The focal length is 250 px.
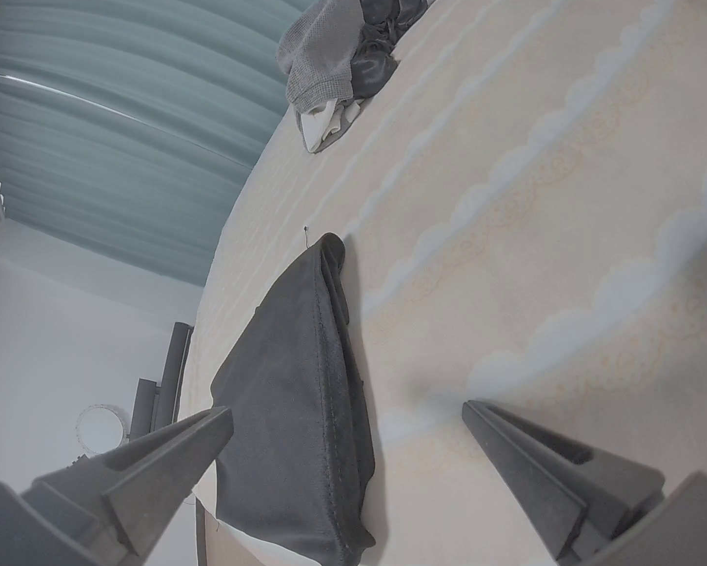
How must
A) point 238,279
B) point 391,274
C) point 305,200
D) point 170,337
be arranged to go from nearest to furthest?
point 391,274
point 305,200
point 238,279
point 170,337

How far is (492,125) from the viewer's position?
120 mm

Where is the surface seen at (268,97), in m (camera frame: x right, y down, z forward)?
(-0.485, -1.080, 1.223)

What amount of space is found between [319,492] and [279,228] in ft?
1.159

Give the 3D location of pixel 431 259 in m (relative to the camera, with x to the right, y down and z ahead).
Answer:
(0.042, -0.012, 0.132)

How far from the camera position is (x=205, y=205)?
1.745 metres

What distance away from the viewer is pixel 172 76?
0.981 meters

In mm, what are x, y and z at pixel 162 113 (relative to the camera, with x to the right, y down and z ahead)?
(-1172, -1059, 1131)

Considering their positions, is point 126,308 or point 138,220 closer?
point 138,220

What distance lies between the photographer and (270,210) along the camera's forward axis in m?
0.492

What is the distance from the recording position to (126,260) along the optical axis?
6.522ft

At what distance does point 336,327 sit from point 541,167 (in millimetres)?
141

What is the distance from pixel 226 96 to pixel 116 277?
81.72 inches

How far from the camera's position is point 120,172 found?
1.335m

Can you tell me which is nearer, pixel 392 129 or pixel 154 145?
pixel 392 129

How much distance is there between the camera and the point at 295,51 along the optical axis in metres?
0.268

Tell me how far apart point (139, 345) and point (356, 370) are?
2869 millimetres

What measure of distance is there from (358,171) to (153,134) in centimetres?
184.9

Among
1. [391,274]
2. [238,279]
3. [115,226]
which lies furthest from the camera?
[115,226]

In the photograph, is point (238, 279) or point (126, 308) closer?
point (238, 279)

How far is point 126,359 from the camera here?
184.8 cm

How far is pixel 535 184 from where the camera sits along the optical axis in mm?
94

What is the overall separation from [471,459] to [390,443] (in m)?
0.044
